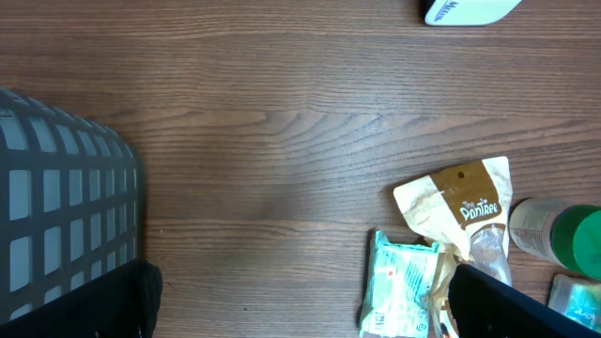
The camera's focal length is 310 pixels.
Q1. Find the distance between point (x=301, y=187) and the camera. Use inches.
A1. 13.7 inches.

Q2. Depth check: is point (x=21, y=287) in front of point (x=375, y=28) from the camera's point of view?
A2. Yes.

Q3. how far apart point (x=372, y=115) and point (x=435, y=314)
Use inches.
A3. 8.6 inches.

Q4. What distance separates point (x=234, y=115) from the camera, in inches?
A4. 13.5 inches.

